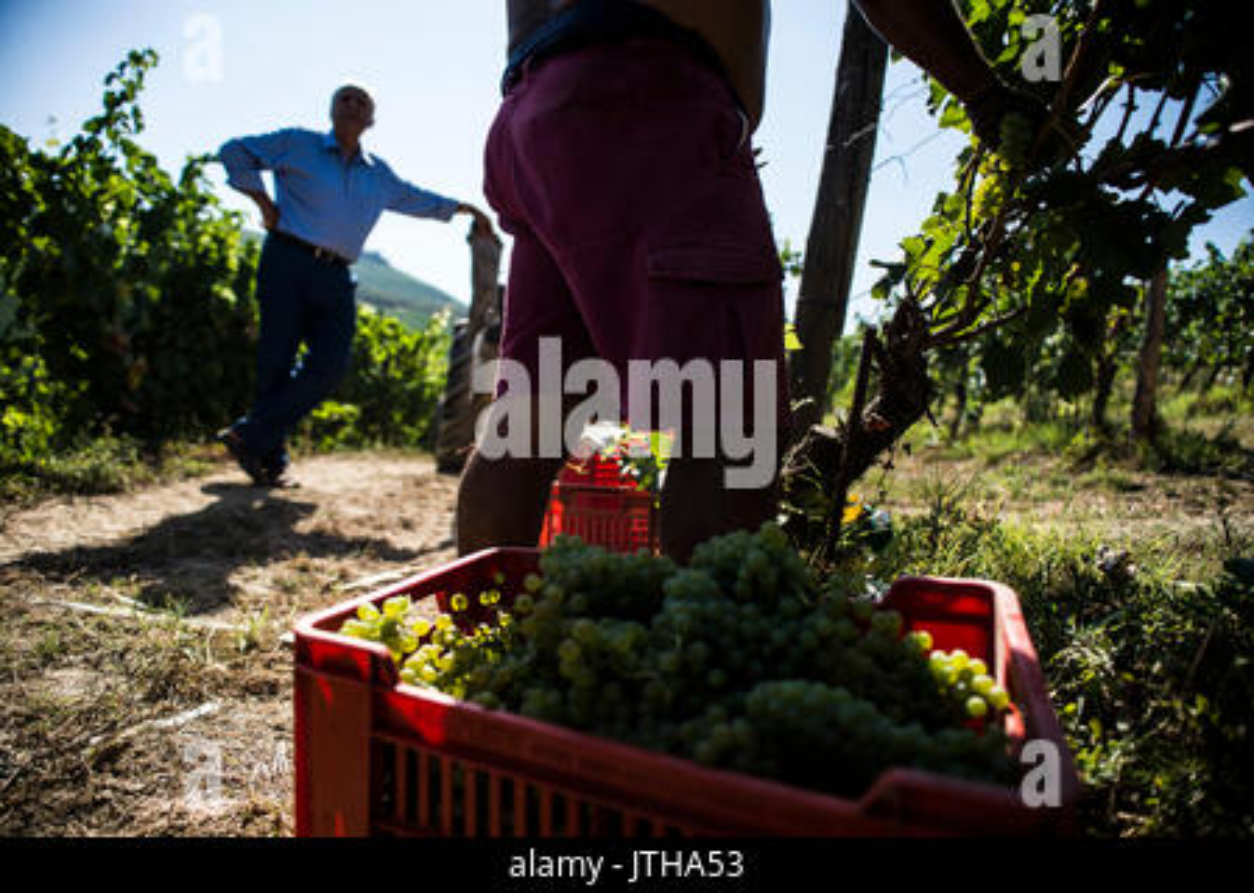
Query: Along its longest axis, how long is the man in blue shirt at (311, 263)? Use m. Just the number.
Result: 1.68
Query: How far are the blue denim shirt at (328, 188) and the man in blue shirt at (311, 263) from each other? Use m. Just the number.
Result: 0.31
Query: longest dimension the blue denim shirt at (328, 188)
Use m. Just the number.
Result: 0.96
